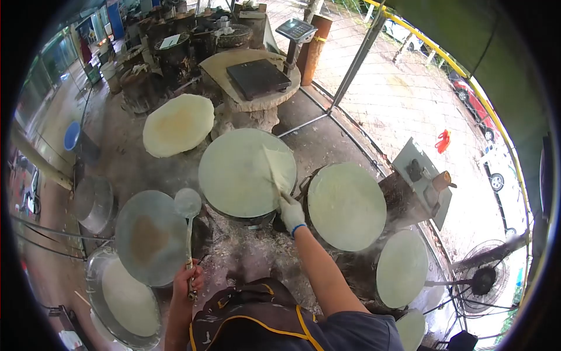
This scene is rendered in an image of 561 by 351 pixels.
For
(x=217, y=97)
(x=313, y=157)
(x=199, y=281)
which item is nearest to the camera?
(x=199, y=281)

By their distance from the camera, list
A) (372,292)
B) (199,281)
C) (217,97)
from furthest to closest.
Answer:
(217,97)
(372,292)
(199,281)

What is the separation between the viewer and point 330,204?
0.703m

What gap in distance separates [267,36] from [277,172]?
2.365m

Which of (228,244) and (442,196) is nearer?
(442,196)

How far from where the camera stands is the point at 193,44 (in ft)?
5.045

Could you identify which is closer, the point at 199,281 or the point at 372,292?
the point at 199,281

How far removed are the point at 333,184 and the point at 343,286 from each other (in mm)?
475

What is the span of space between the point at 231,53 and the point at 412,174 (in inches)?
63.15

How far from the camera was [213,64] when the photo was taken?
44.43 inches

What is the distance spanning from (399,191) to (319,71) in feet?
9.403

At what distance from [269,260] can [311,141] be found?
122.7 cm

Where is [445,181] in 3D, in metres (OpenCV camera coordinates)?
(0.932, 0.018, 0.699)

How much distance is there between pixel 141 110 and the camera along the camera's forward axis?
1.483m

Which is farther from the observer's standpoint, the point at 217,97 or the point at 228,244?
the point at 217,97

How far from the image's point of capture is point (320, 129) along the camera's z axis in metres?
1.944

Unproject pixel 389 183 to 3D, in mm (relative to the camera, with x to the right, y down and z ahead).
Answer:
(648, 30, 946)

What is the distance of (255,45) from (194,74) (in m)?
0.916

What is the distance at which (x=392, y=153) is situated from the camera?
2.169m

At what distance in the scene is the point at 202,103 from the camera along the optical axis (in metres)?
0.730

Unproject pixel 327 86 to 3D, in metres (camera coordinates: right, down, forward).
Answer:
(0.740, -1.493, 2.579)

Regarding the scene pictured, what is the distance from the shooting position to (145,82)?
120.7 centimetres

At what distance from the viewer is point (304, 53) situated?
1965 millimetres
